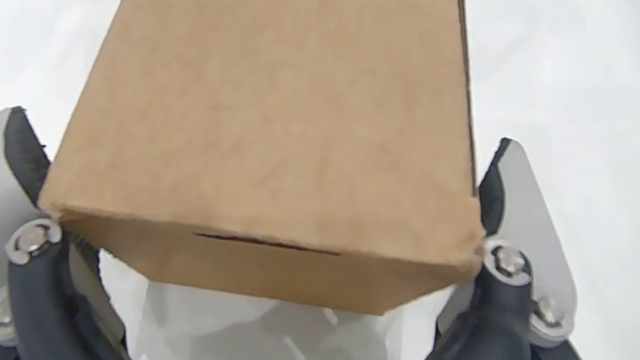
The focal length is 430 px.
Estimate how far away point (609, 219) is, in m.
0.160
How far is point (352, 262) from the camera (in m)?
0.082
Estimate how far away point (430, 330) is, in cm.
14.0
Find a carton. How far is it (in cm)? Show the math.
Location: (271, 125)
Opposite edges: (87, 80), (470, 123)
Span in pixels = sqrt((470 - 87)^2 + (123 - 80)^2) = 385 px
Real span: about 8.2 cm
Distance = focal length * real span / span in pixels = 430 * 8.2 / 385 = 9.2 cm
